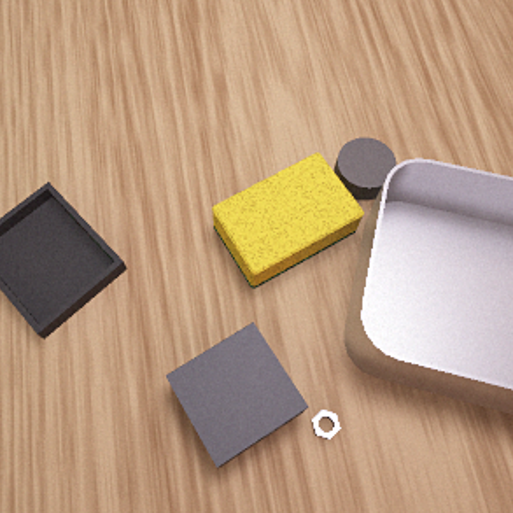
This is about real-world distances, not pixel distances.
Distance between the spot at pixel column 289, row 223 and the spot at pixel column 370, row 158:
10.8 cm
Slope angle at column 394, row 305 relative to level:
0°
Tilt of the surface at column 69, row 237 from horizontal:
0°
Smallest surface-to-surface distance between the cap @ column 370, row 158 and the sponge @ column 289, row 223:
1.1 cm
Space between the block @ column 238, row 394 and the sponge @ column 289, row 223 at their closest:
4.1 cm
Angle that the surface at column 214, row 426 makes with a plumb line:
90°
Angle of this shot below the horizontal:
68°
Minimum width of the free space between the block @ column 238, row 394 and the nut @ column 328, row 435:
0.9 cm
